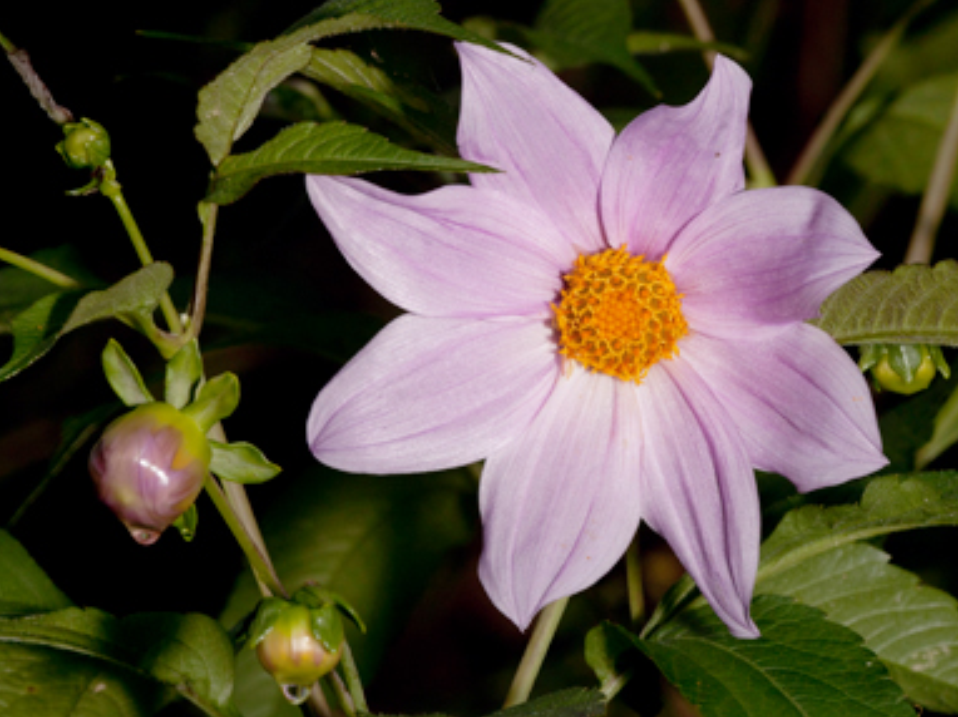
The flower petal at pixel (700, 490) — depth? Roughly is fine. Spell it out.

Thirty-one centimetres.

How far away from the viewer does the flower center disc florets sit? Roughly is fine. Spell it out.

Thirty-two centimetres.

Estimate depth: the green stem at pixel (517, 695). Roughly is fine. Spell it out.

Twenty-nine centimetres.

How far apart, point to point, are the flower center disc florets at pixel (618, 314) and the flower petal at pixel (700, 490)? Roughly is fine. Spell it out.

Four centimetres.

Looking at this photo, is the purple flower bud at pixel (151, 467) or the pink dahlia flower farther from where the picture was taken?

The pink dahlia flower.

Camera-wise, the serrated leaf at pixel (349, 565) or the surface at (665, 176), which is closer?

The surface at (665, 176).

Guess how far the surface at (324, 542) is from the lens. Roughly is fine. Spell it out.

Thirty-eight centimetres.

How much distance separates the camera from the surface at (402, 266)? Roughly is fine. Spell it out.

Thirty-one centimetres.

